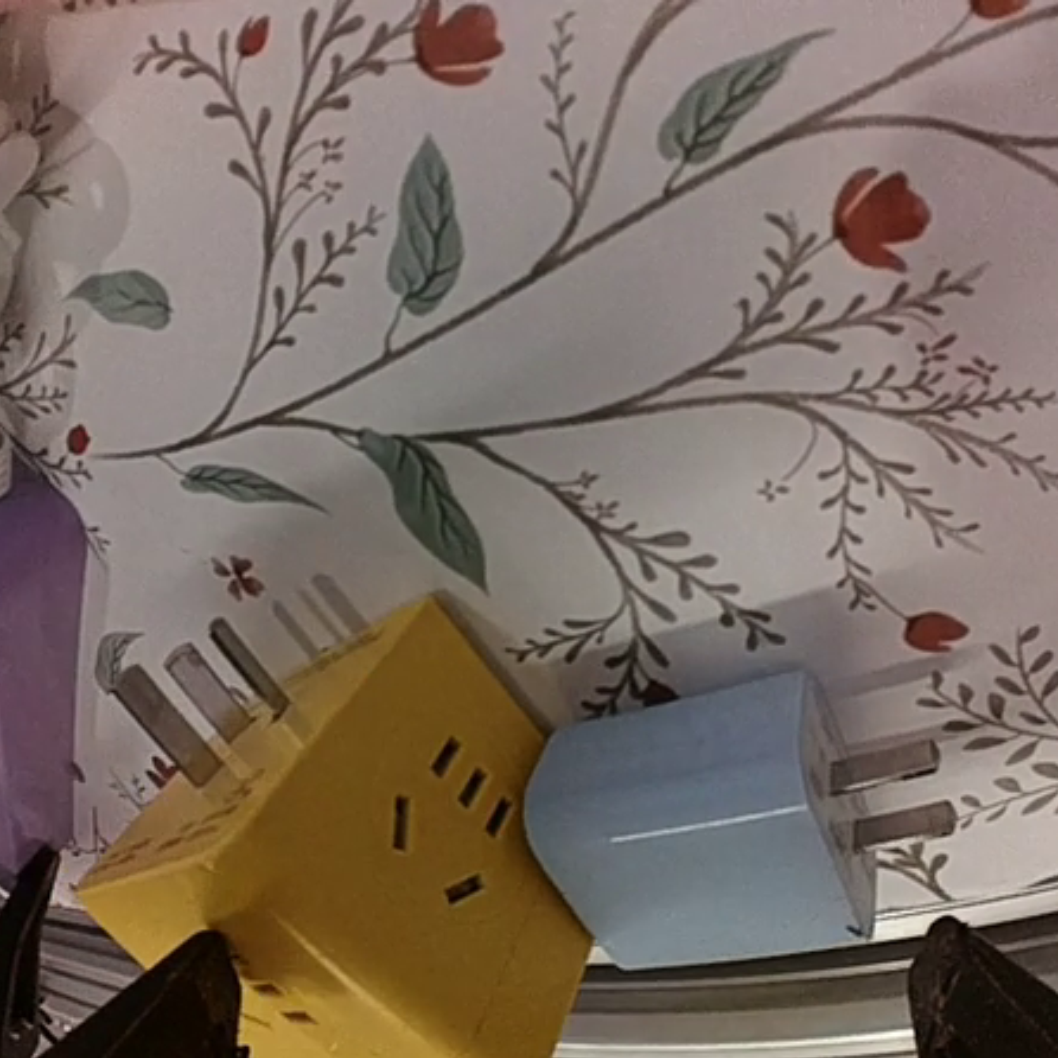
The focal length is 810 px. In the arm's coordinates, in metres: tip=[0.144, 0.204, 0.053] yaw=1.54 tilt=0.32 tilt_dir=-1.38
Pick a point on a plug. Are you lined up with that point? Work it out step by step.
Plug: pixel (700, 829)
Spot straight below the gripper: (613, 878)
Offset right in the image ≈ 0.011 m
Offset up in the image ≈ 0.013 m
Image right, in the arm's axes = (cos(yaw), sin(yaw)) = (cos(1.54), sin(1.54)) = (0.031, 1.000)
Image up, in the arm's axes = (-sin(yaw), cos(yaw)) = (-1.000, 0.031)
Move = offset right × image right + offset up × image up = 0.011 × (0.031, 1.000) + 0.013 × (-1.000, 0.031) = (-0.013, 0.011) m
New position = tip + move = (0.144, 0.204) + (-0.013, 0.011) = (0.131, 0.215) m
Length of the move = √((-0.013)² + 0.011²) = 0.017 m
Lined up (within 0.02 m)? 0.017 < 0.02, so yes
